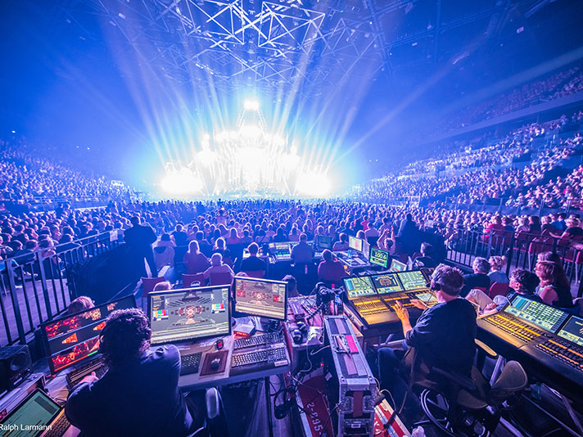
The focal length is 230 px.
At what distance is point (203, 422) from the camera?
2396 millimetres

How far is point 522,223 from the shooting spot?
8995mm

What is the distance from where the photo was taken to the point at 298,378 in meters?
3.30

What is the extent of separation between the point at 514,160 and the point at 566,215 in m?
10.7

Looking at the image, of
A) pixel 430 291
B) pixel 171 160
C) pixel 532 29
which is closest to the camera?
pixel 430 291

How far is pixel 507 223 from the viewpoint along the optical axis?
9096mm

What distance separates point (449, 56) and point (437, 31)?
5.18 metres

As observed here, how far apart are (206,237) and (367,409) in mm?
8092

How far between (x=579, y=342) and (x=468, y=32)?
23972mm

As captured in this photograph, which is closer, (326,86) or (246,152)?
(326,86)

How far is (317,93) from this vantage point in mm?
25899

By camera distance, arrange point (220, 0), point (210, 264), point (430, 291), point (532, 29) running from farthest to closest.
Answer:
point (532, 29) → point (220, 0) → point (210, 264) → point (430, 291)

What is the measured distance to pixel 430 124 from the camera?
3215 centimetres

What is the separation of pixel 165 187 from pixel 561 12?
159 ft

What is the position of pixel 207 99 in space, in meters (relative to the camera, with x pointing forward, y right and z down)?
(27.16, -9.80, -13.89)

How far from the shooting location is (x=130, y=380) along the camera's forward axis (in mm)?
1850

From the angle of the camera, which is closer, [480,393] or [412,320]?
[480,393]

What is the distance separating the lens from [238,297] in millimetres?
3599

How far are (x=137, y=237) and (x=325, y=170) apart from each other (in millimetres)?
39658

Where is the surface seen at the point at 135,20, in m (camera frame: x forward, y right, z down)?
(14.19, -9.48, -12.05)

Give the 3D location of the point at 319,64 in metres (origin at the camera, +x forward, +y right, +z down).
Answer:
(19.69, 2.41, -13.14)

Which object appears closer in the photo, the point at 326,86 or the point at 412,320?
the point at 412,320

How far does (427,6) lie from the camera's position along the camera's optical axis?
14566 mm
